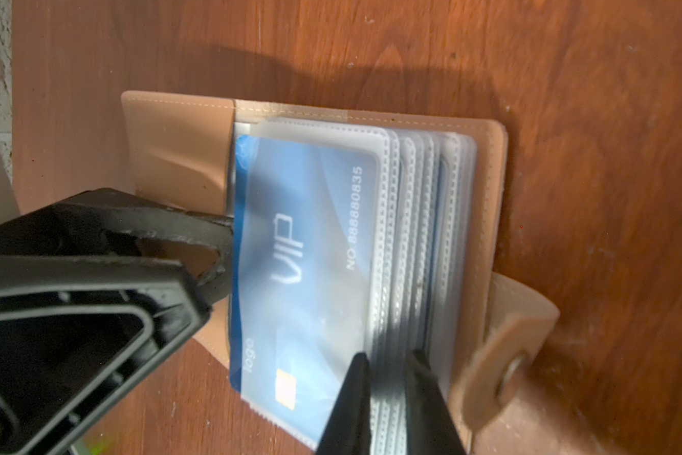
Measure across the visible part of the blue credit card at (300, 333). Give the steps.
Actual span ≈ 8.4 cm
Edge pixels: (297, 438), (306, 144)
Span in the image = sqrt((306 - 297)^2 + (438 - 144)^2) = 294 px
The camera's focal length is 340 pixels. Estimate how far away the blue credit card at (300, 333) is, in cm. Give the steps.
Depth = focal length * actual span / span in the image = 340 * 8.4 / 294 = 9.7 cm
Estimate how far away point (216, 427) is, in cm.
18.5
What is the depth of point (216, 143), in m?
0.140
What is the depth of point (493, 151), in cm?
9.7
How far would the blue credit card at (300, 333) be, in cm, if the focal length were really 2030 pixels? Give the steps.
Depth = focal length * actual span / span in the image = 2030 * 8.4 / 294 = 58.0 cm
